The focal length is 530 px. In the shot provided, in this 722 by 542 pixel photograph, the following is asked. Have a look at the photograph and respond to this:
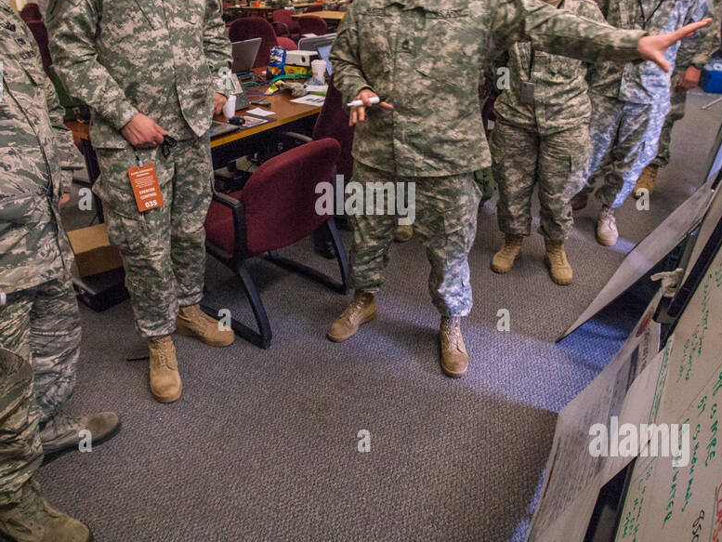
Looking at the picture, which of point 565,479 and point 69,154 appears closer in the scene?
point 565,479

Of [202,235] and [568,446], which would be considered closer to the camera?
[568,446]

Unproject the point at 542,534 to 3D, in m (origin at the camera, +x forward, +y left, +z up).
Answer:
(0.99, -0.33, -0.47)

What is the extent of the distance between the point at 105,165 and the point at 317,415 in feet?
3.82

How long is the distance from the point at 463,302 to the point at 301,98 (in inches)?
67.2

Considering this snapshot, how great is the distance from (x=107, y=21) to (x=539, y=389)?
204cm

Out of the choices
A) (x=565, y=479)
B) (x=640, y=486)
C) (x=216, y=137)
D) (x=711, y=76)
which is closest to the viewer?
(x=640, y=486)

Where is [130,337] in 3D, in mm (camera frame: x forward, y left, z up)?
(2415, 1030, -290)

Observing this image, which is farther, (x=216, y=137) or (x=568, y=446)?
(x=216, y=137)

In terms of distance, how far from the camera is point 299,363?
7.41 feet

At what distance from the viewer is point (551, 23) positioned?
60.7 inches

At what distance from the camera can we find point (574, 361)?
88.3 inches

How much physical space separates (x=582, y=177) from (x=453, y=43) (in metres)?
1.24

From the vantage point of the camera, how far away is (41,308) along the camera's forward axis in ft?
4.90

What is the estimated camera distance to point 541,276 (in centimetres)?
285

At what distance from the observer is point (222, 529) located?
1608 mm

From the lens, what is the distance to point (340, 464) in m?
1.81

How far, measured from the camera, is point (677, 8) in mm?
2646

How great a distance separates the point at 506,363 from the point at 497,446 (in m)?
0.46

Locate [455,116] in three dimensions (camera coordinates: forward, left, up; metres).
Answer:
(1.83, -0.33, 0.54)

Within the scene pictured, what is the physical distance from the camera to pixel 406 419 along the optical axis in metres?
1.98

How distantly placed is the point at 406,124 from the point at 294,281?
1263 mm

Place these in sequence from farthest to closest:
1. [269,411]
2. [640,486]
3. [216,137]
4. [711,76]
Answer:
1. [711,76]
2. [216,137]
3. [269,411]
4. [640,486]
